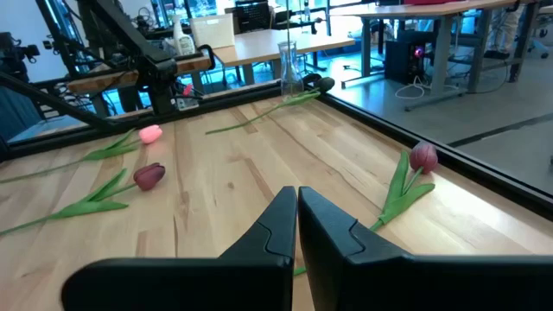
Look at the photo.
If I rotate the picture 90 degrees clockwise, is the gripper below or above the broad leaf at (83, 207)?
Answer:
below
If someone blew on the dark maroon tulip at (149, 175) from the side facing the middle of the photo, which way would it drift in the image, left or right?
Answer:
left
